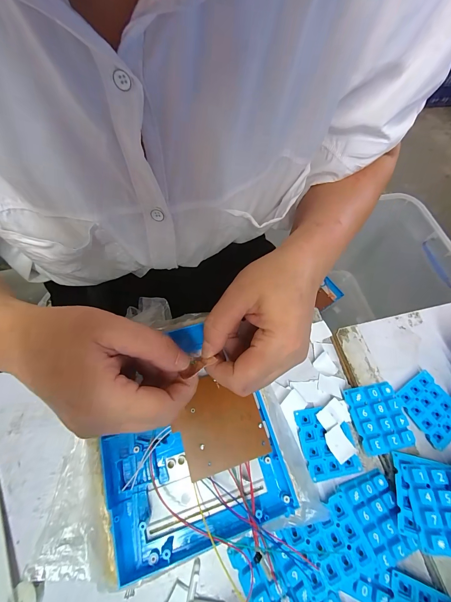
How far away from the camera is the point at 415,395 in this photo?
0.27 meters

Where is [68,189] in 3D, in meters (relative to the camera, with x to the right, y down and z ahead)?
(-0.108, -0.076, 0.184)

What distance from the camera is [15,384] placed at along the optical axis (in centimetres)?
25.7

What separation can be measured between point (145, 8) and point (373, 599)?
1.364ft

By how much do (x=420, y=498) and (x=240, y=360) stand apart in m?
0.20

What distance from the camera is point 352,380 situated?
28.5 cm

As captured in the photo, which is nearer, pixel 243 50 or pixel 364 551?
pixel 243 50

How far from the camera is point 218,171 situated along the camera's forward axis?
0.21 metres

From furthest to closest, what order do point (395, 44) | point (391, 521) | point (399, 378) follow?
point (399, 378), point (391, 521), point (395, 44)

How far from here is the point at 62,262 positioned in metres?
0.23

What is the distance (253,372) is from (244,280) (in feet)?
0.22

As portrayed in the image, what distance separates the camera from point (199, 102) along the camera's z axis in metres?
0.18

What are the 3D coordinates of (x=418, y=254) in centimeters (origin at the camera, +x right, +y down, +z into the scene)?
(66.3, -16.0, 92.6)

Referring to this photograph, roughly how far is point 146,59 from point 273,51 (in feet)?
0.26

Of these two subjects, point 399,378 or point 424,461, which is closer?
point 424,461

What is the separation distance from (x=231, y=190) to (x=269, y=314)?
0.12 metres

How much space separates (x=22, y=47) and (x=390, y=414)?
379mm

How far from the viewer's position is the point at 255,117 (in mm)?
193

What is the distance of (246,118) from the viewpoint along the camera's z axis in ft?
0.62

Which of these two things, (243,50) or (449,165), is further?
(449,165)

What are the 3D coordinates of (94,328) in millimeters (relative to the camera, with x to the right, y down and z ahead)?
(-82, 17, 168)

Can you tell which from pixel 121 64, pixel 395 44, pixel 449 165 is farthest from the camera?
pixel 449 165

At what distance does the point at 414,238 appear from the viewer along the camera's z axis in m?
0.94
